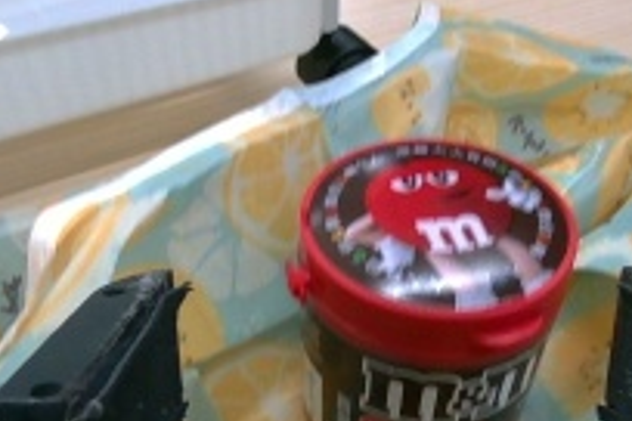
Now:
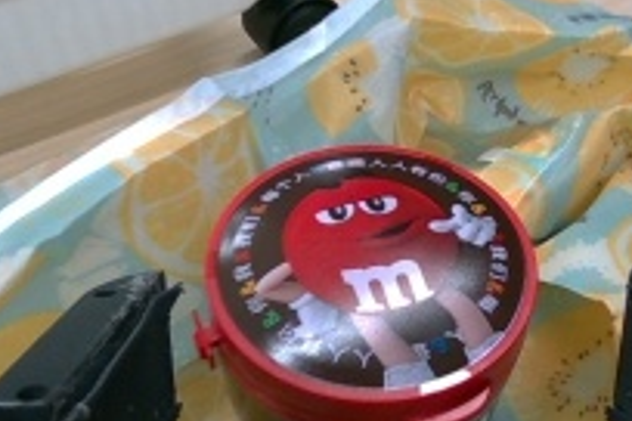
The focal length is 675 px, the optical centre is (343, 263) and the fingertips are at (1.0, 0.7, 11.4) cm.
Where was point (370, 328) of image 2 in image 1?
[442, 263]
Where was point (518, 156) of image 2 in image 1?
[548, 174]
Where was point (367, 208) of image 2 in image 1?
[433, 180]
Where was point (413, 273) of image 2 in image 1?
[475, 224]
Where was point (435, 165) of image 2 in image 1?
[486, 153]
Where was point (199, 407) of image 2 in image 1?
[264, 380]
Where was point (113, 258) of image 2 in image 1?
[212, 224]
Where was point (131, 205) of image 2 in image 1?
[233, 177]
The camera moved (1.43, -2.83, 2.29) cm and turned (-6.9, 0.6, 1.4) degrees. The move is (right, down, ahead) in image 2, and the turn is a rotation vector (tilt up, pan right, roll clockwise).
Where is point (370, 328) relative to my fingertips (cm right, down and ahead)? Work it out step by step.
In image 1: (442, 263)
Lens distortion: small
With the camera's turn undone = (442, 263) rotated by (6.9, -0.6, -1.4) degrees = (434, 179)
Shift in y = 179 - 328 = -149 px
Pixels from centre = 179 - 263 = -84 px
Depth = (focal length * move down - pixels from centre * move ahead) / shift = (675 * (-2.83) - (-84) * 2.29) / (-149) = (-1910.25 - (-192.36)) / (-149) = -1717.89 / (-149) = 11.5 cm
Right of the camera = (x - centre x) * depth / focal length = (370 - 343) * 11.5 / 675 = 0.5 cm
Down from the camera = (y - centre y) * depth / focal length = (328 - 263) * 11.5 / 675 = 1.1 cm
From the fingertips = (right, down, depth) - fingertips = (0.5, 1.1, 11.5) - (1.0, 0.7, 11.4) = (-0.5, 0.4, 0.1) cm
If I closed now, would that point be between the fingertips? yes
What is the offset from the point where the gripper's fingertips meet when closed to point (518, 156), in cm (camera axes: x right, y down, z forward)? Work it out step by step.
In image 1: (548, 174)
Lens distortion: small
With the camera's turn undone = (548, 174) rotated by (6.9, -0.6, -1.4) degrees = (542, 85)
Shift in y = 85 - 156 = -71 px
Pixels from centre = 85 - 263 = -178 px
Depth = (focal length * move down - pixels from centre * move ahead) / shift = (675 * (-2.83) - (-178) * 2.29) / (-71) = (-1910.25 - (-407.62)) / (-71) = -1502.63 / (-71) = 21.2 cm
Right of the camera = (x - centre x) * depth / focal length = (518 - 343) * 21.2 / 675 = 5.5 cm
Down from the camera = (y - centre y) * depth / focal length = (156 - 263) * 21.2 / 675 = -3.4 cm
From the fingertips = (right, down, depth) - fingertips = (5.5, -3.4, 21.2) - (1.0, 0.7, 11.4) = (4.5, -4.1, 9.8) cm
If I closed now, would that point be between the fingertips? no
